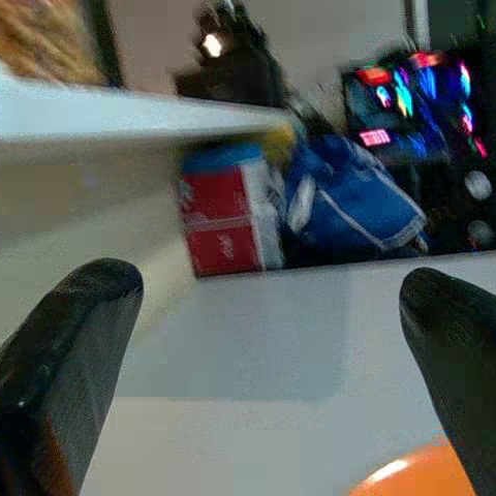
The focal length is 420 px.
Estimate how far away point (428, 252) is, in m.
0.835
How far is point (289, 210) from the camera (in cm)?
86.1
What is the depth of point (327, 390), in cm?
39.0
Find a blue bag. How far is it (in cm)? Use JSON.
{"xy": [347, 206], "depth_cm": 84.8}
